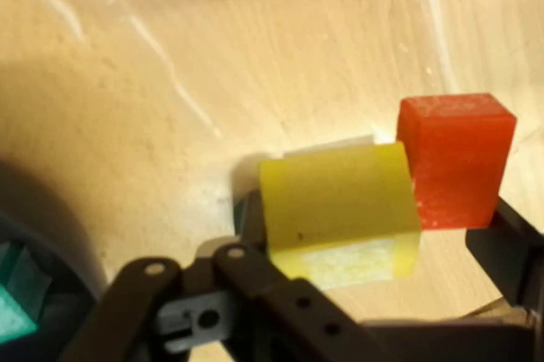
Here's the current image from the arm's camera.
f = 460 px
Operator: Can you estimate how far the red block located at (457, 167) is from the counter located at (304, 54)?
Options: 3.1 inches | 1.6 inches | 2.2 inches | 4.4 inches
Robot: 4.4 inches
Operator: Between the counter and the red block located at (457, 167), which is at greater depth?
Options: the red block | the counter
Robot: the counter
Operator: I'm curious how long the red block located at (457, 167) is.
Options: 2.6 inches | 1.1 inches | 1.7 inches | 0.8 inches
Robot: 1.7 inches
Operator: Width across the red block located at (457, 167), please.
Options: 1.2 inches | 0.6 inches
Robot: 1.2 inches
Operator: What's the distance to the yellow block located at (336, 194) from the camera position?
Options: 5.3 inches | 3.5 inches | 12.3 inches | 8.1 inches
Robot: 5.3 inches
